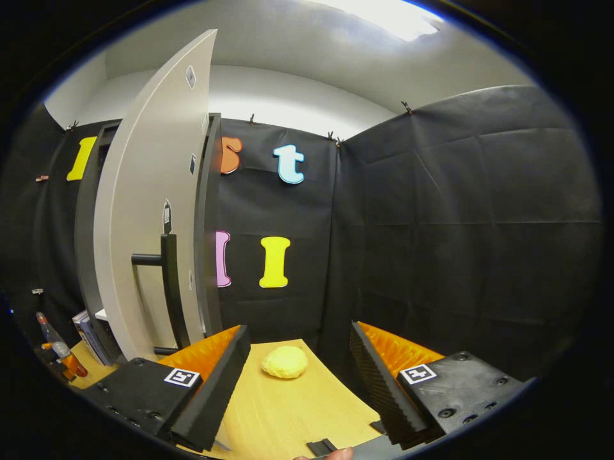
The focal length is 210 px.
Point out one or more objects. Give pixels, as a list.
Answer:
- door (149,217)

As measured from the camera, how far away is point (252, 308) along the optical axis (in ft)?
3.094

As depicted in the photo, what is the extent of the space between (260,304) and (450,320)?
85.5 centimetres

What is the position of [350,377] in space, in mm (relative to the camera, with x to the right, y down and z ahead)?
(241, 878, 804)

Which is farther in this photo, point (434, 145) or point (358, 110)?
point (358, 110)

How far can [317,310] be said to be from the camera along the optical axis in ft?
3.623

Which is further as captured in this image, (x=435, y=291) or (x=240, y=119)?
(x=240, y=119)

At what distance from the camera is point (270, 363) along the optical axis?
0.534 m

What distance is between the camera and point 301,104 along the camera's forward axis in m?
1.155

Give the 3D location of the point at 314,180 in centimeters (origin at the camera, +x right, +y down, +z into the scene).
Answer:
(4.5, -30.7, 109.1)

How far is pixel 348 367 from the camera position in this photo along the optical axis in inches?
33.18

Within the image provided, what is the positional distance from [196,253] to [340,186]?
2.910 ft

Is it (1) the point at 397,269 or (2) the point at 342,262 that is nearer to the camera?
(1) the point at 397,269

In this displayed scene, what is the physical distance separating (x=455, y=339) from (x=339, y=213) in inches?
33.95

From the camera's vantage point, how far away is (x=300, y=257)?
3.467ft

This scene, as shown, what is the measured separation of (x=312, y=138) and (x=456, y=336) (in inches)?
49.41

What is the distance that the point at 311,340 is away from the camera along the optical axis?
42.82 inches

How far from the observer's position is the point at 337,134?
119.6 centimetres
